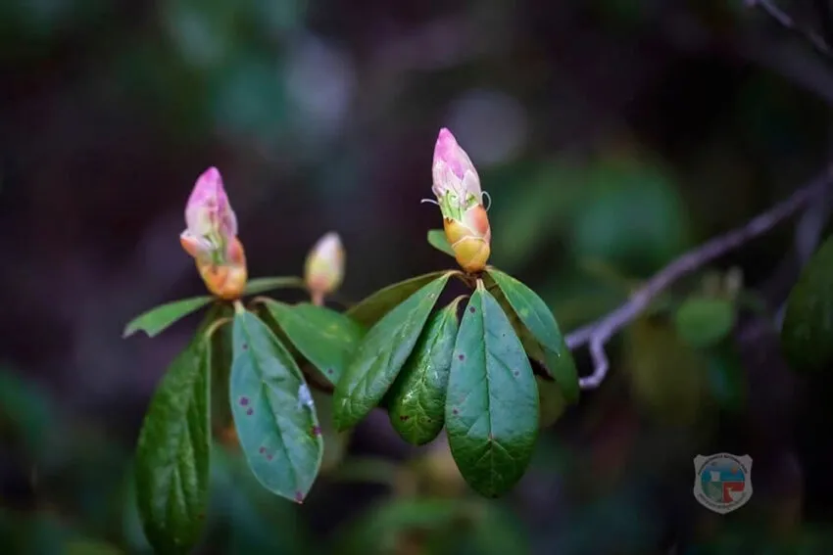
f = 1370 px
Question: Give your best guess for how wide the green leaf seen at (x=491, y=399) is.
Answer: 0.025 meters

Question: How much is the width of the pink flower bud seen at (x=461, y=204)?
Answer: 0.013 meters

Question: Longest side of the green leaf seen at (x=491, y=399) — how long?
Answer: 0.058 meters

Question: What's your best estimate of how long the pink flower bud seen at (x=461, y=204) is?
Answer: 0.043 meters

Question: distance from camera to the pink flower bud seen at (x=461, y=204)?
Answer: 0.397 meters

Question: How far into the scene is the green leaf seen at (x=491, y=399), counting from the camera?
Answer: 0.379 meters

